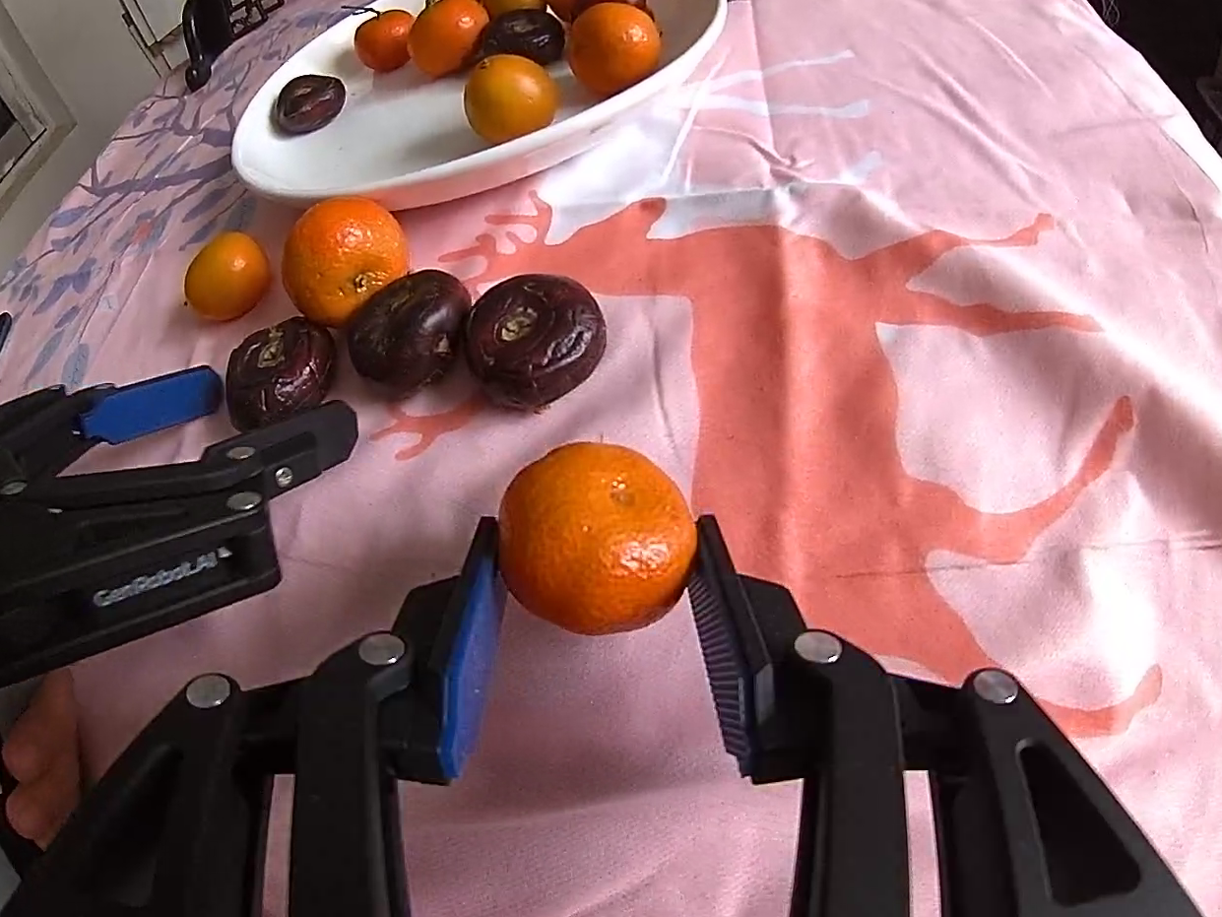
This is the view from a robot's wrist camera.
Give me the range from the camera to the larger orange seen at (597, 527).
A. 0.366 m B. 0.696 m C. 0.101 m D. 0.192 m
C.
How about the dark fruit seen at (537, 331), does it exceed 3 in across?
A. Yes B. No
B.
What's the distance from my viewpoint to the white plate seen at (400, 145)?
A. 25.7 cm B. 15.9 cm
A.
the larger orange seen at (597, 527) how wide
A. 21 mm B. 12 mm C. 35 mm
C.
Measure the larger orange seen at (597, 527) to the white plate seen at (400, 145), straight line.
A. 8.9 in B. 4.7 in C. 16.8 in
A.
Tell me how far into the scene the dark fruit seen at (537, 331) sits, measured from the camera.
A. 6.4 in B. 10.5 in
A.
